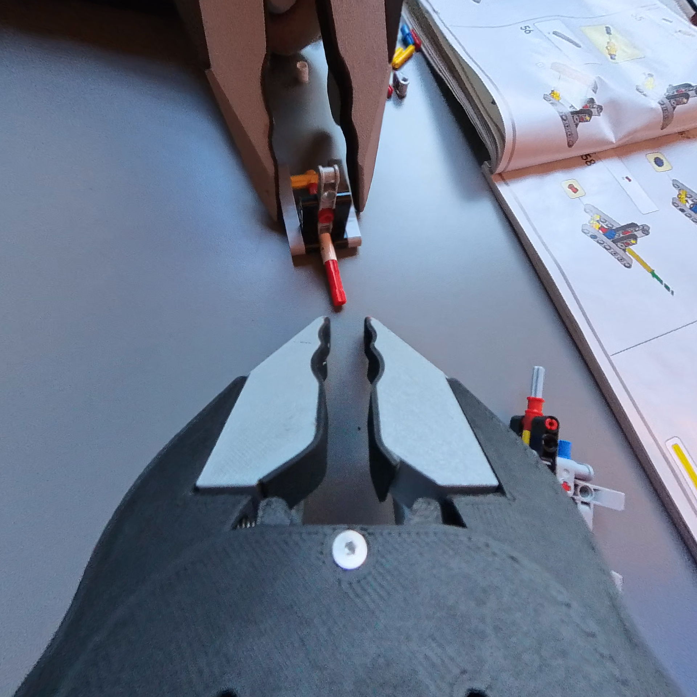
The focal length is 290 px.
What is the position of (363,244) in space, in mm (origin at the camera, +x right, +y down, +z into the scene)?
(9, -61, 171)

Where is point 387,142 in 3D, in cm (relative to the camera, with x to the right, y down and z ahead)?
(2.6, -13.5, 19.2)

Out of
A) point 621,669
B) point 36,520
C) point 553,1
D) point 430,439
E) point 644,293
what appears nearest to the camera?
point 621,669

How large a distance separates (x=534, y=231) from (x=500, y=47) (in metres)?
0.134

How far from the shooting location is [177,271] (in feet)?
0.511

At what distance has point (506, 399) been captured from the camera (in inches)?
6.12

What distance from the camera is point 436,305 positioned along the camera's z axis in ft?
0.543

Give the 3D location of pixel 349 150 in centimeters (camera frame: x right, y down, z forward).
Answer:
(0.1, -10.6, 15.6)

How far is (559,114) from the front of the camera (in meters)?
0.177

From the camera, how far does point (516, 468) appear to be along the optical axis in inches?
2.67

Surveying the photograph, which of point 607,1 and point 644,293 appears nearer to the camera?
point 644,293

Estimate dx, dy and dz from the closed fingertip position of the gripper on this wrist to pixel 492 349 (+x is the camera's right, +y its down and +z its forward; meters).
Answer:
(0.080, 0.015, 0.009)

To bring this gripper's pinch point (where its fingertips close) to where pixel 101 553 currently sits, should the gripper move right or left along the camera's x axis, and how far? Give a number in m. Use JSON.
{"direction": "left", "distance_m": 0.044}

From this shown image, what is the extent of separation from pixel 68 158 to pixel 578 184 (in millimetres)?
311

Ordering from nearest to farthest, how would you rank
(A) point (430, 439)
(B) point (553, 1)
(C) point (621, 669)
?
(C) point (621, 669), (A) point (430, 439), (B) point (553, 1)

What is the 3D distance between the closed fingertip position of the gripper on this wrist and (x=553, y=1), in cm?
31.1

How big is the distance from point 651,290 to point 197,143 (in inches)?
11.35

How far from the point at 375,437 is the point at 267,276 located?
117 mm

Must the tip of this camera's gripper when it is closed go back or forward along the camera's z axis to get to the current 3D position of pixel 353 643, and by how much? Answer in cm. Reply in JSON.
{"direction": "back", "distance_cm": 11.3}

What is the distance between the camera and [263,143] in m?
0.138

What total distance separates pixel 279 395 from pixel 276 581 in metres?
0.048

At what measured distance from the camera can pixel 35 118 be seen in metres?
0.170

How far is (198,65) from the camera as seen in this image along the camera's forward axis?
0.192 m

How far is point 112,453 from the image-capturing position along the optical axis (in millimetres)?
132

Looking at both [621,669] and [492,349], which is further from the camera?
[492,349]

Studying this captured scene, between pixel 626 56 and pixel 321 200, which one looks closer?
pixel 321 200

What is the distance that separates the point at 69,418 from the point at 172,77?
0.214 metres
